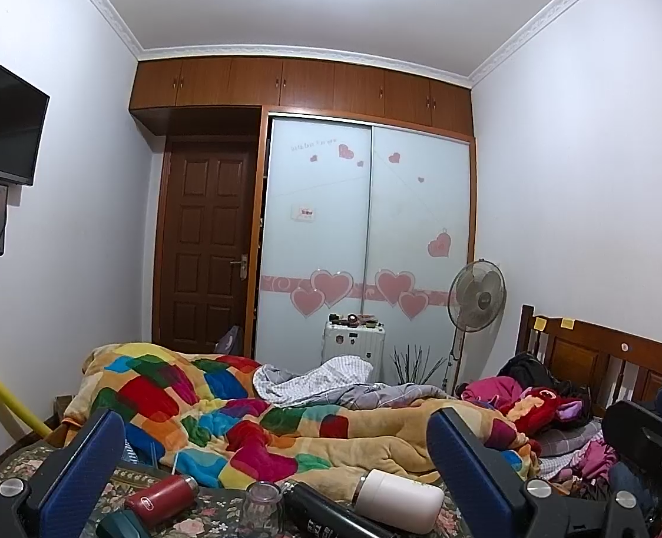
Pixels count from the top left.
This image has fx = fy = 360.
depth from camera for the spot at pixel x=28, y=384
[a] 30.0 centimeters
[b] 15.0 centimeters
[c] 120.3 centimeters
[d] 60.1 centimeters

[c] 120.3 centimeters

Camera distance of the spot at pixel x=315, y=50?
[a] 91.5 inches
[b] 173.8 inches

[a] 91.5 inches

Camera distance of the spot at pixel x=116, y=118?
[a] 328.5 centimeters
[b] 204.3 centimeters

[b] 204.3 centimeters

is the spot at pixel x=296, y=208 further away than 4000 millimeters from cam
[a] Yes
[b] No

[b] No

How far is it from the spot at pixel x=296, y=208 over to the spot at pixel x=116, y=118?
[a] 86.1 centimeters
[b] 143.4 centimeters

[b] 143.4 centimeters

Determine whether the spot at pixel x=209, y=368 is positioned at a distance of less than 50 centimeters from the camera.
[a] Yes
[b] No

[b] No

